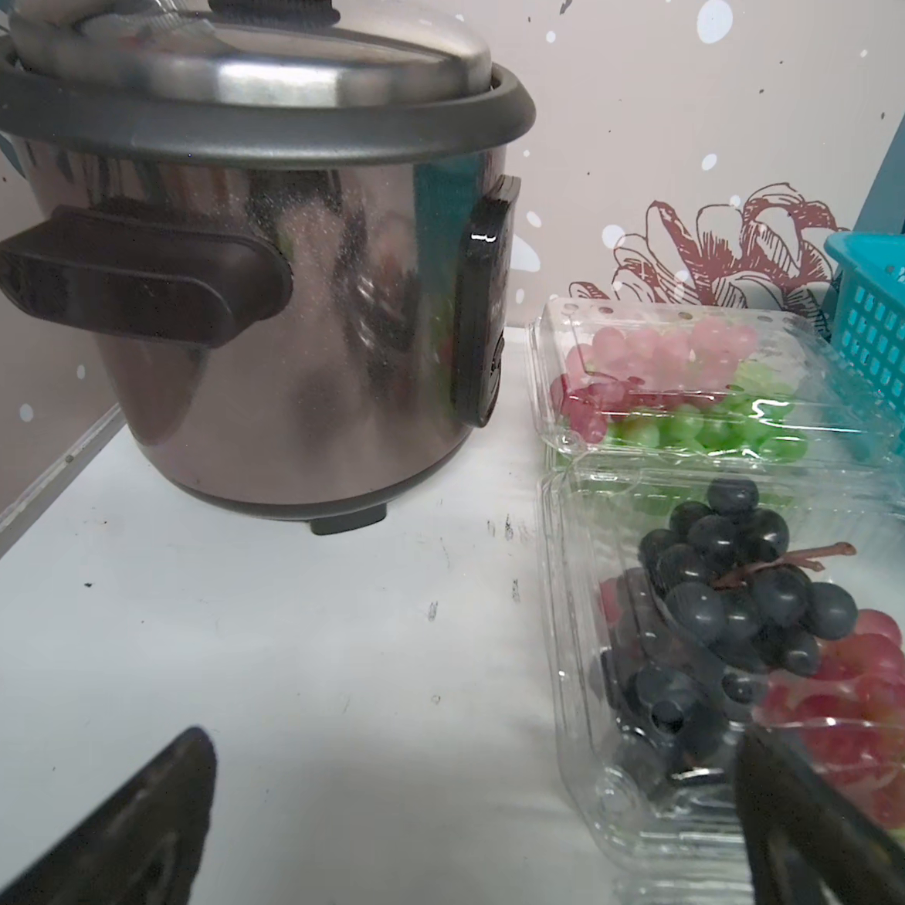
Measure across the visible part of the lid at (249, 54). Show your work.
Physical span ≈ 15.2 cm
Endpoints: (18, 54), (490, 54)
Span in pixels = 490 - 18 = 472 px
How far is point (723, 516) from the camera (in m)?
0.20
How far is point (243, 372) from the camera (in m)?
0.18
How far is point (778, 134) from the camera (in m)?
0.39
